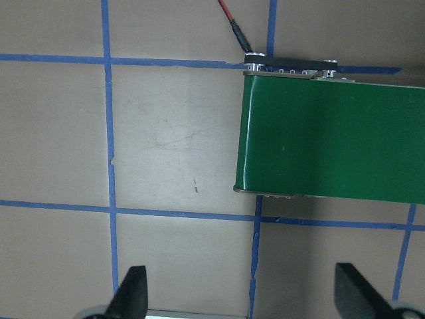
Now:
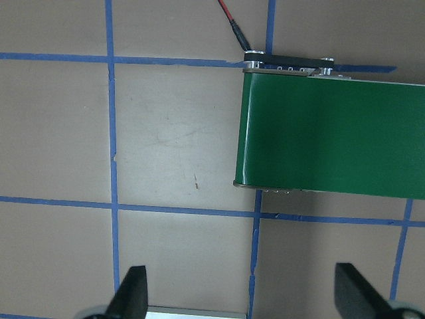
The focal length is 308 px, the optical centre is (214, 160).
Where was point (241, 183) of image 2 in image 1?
[241, 188]
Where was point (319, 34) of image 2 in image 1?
[321, 34]
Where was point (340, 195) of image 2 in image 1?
[343, 198]
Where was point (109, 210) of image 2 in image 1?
[108, 214]
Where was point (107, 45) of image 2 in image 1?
[104, 46]
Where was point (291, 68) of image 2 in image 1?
[293, 71]
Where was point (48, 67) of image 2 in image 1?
[44, 69]
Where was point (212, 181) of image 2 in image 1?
[211, 184]
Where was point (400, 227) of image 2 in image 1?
[403, 231]
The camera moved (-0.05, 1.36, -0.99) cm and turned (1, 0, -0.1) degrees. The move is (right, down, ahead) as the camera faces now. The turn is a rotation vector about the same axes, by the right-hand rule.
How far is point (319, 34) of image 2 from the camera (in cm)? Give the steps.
In image 1: (321, 34)
Lens distortion: small
Corrected for the turn = (321, 34) rotated by (-1, 0, 0.1) degrees = (320, 40)
Shift in y = 40 - 34 = 6 px, too small to triangulate
Estimated depth ~ 44.6 cm
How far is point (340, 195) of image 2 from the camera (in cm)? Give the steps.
In image 1: (343, 198)
Lens distortion: small
Corrected for the turn = (343, 198) rotated by (-1, 0, 0.1) degrees = (343, 204)
Shift in y = 204 - 195 = 9 px, too small to triangulate
Estimated depth ~ 49.5 cm
